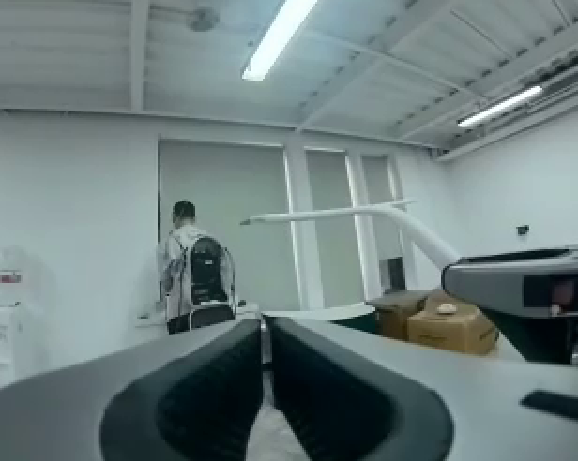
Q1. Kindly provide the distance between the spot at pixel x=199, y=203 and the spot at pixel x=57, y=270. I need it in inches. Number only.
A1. 59.2

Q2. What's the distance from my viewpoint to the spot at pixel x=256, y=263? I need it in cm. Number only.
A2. 309.6

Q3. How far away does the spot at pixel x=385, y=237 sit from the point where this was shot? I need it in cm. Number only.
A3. 397.7

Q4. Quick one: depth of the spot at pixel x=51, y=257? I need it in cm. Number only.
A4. 202.1

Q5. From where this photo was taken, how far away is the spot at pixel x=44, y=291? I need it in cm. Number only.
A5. 196.0

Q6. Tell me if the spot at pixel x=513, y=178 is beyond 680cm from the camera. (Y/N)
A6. N

